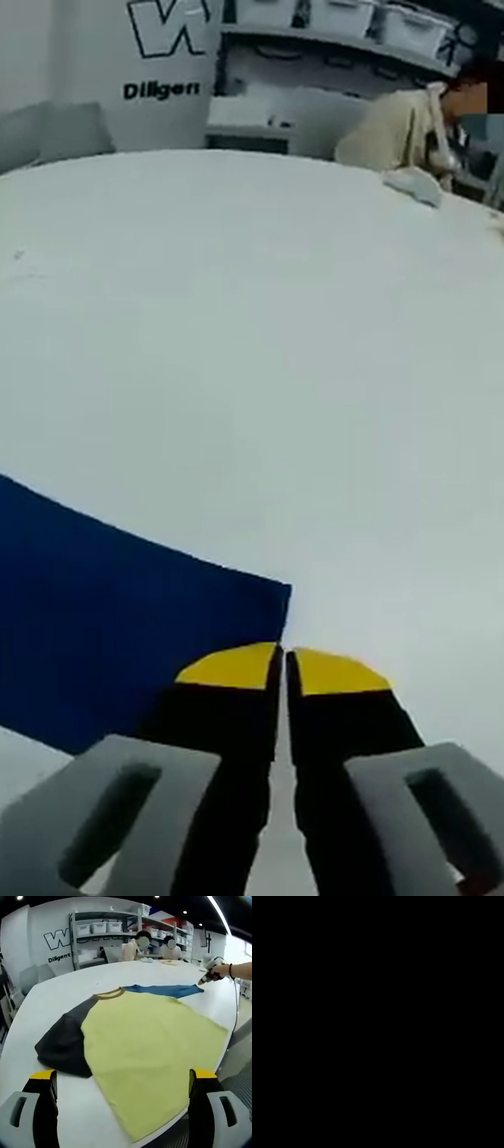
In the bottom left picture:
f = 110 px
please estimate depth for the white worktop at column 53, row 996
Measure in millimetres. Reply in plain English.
Close to 468 mm.
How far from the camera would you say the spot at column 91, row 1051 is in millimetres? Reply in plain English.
Looks like 217 mm.
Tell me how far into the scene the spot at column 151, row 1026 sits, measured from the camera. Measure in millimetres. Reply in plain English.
The spot at column 151, row 1026 sits about 273 mm away.
